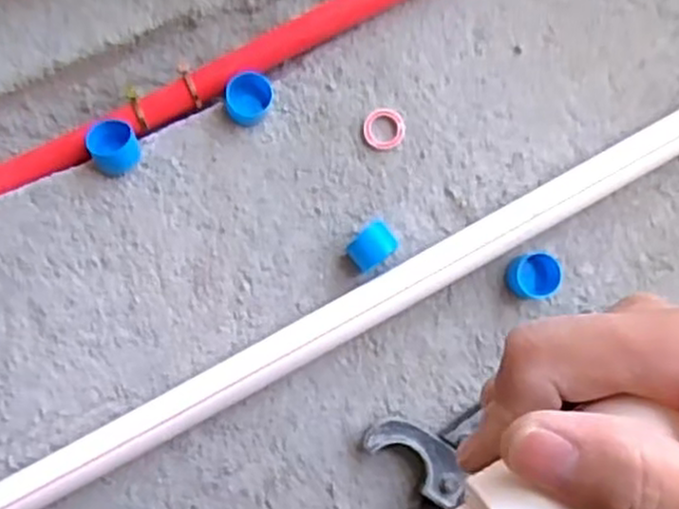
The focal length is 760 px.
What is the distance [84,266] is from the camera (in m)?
0.457

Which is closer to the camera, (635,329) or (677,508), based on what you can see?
(677,508)

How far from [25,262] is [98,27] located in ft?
0.500

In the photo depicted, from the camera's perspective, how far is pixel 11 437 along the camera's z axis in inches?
17.57

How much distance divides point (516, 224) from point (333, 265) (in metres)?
0.113

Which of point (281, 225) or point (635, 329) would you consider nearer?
point (635, 329)

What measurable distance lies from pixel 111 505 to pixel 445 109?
320 mm

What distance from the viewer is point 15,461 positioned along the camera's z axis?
1.463 ft

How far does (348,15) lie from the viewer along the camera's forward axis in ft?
1.585

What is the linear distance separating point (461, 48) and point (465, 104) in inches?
1.42

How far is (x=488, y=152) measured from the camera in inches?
19.34

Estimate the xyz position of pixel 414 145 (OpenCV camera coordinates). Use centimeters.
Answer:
(4.7, -6.9, 48.6)

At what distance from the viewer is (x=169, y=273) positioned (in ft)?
1.517

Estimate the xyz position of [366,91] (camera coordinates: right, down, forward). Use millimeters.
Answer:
(17, -103, 484)

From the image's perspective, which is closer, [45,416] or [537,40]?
[45,416]

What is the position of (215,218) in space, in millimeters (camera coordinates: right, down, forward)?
(-77, -22, 468)

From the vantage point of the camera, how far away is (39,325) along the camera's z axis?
45.2cm

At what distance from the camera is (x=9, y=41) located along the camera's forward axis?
1.503 feet

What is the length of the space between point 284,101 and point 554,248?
195mm

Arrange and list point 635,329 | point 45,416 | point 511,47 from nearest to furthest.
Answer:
point 635,329 → point 45,416 → point 511,47

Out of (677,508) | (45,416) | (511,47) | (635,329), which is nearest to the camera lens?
(677,508)

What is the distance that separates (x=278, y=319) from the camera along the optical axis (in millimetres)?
470

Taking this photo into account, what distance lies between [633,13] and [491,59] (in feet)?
0.326
